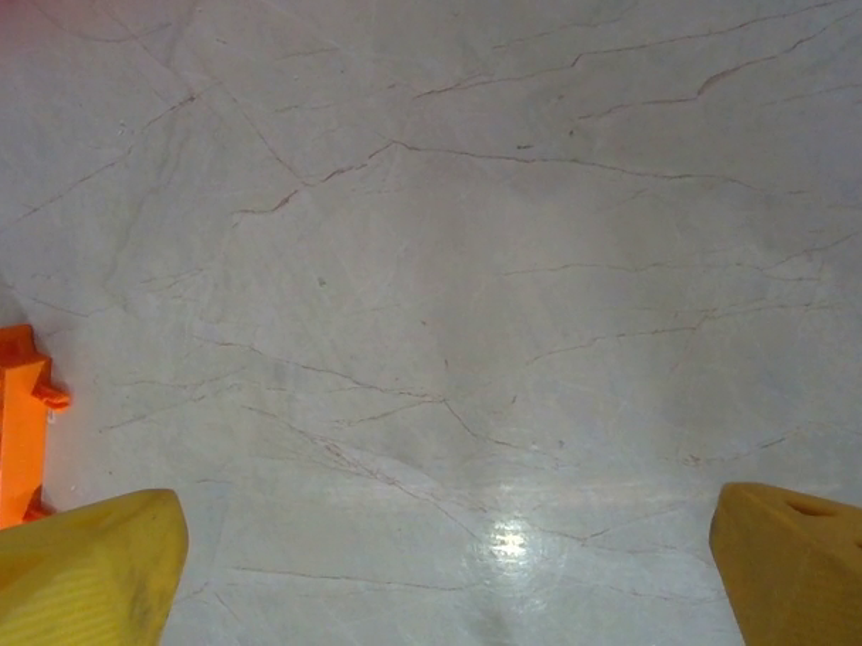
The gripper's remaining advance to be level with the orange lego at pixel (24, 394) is 0.13 meters.
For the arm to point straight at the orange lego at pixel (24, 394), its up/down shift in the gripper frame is 0.07 meters down.
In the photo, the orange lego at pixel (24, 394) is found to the left of the gripper.
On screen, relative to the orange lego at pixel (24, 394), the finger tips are lower.
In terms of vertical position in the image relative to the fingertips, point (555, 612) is further down.
